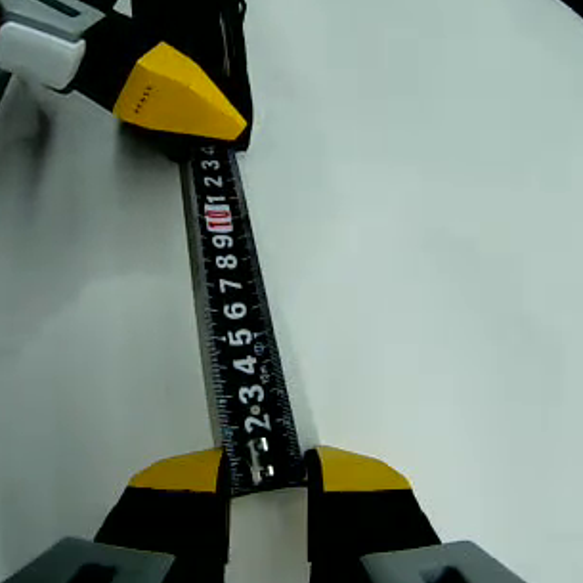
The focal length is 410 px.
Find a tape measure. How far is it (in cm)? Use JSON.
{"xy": [247, 383], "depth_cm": 11.5}
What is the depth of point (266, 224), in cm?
16.9
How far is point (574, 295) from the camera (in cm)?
14.6
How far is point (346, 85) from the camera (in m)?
0.212
